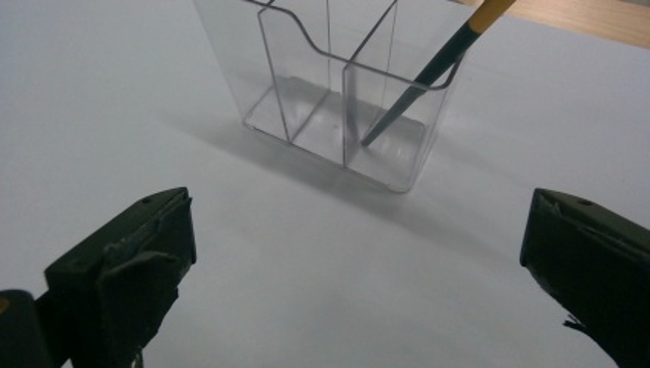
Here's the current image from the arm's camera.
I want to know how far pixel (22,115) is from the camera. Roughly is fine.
256 mm
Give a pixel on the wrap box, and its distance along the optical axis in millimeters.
no wrap box in view
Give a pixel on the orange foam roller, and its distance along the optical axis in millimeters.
can't see any orange foam roller
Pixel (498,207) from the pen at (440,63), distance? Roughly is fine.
104 mm
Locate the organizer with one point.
(338,85)
